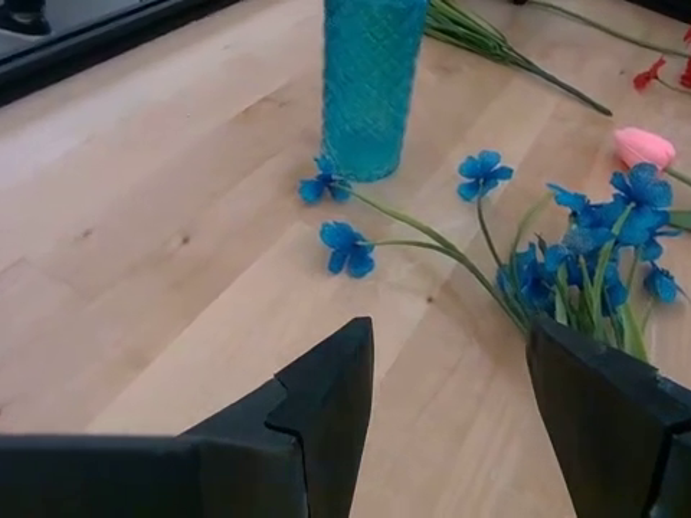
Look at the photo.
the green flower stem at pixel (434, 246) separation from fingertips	17.6 centimeters
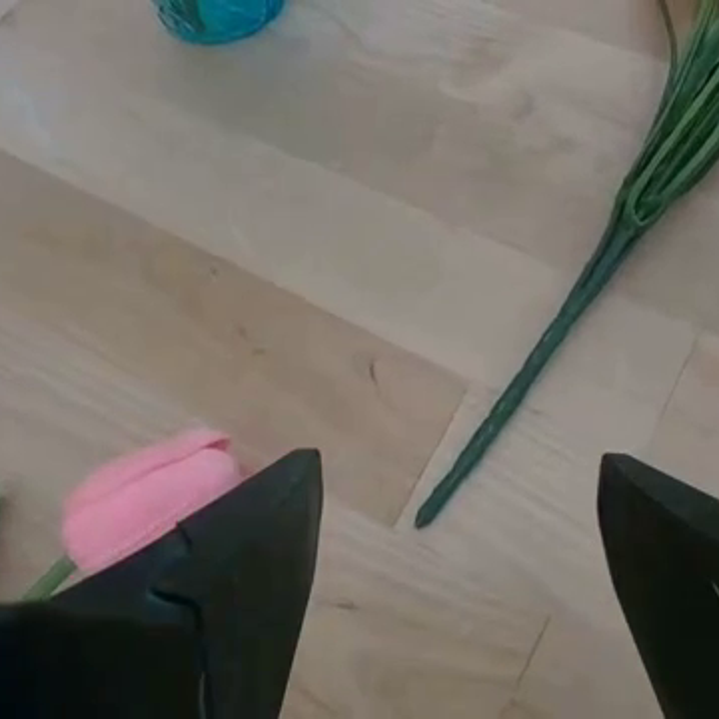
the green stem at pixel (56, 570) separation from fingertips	11.6 centimeters
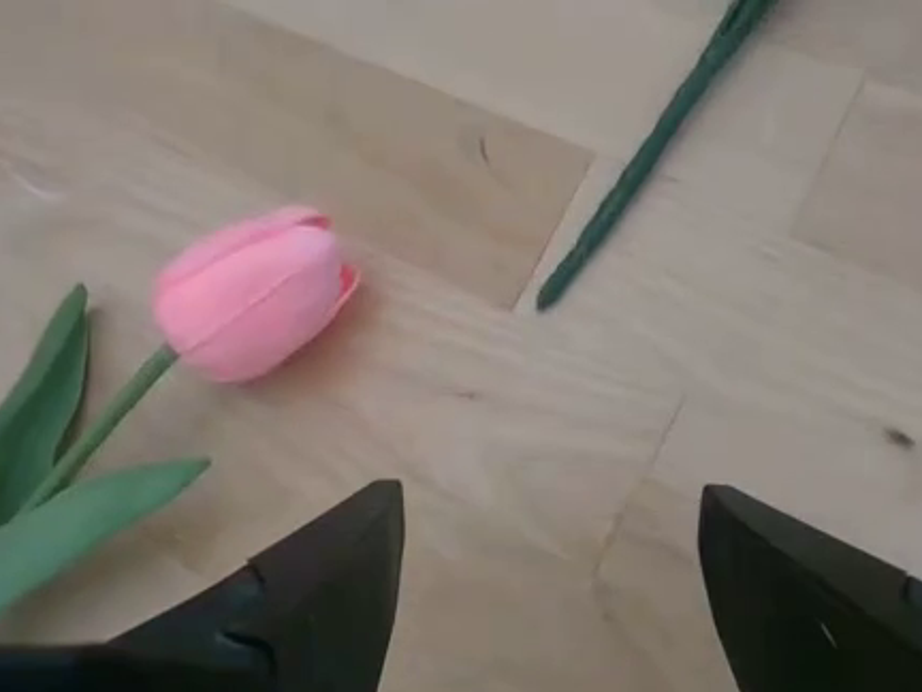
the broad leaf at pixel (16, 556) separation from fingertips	12.5 centimeters
